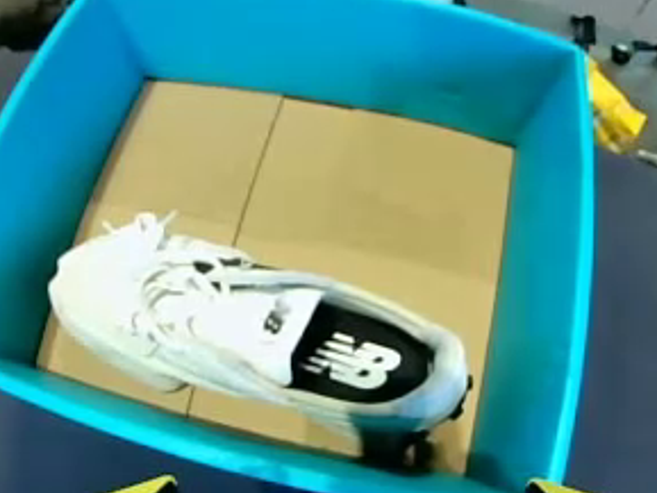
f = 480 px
Which is the shorter object by length in real life, the shoe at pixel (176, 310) or the shoebox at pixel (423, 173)?
shoe
is the tongue left or right of the shoebox in this picture?
left
Which horizontal direction in the frame leads the box at pixel (473, 73) to the tongue?
left
For the box at pixel (473, 73), the stationary target, which direction must the shoe be moved horizontally in the image?
right
in terms of distance from the camera, is the shoebox farther or closer than the tongue?
farther
Which way does the shoebox need to move relative to the camera to reach the shoe, farther or closer?
closer
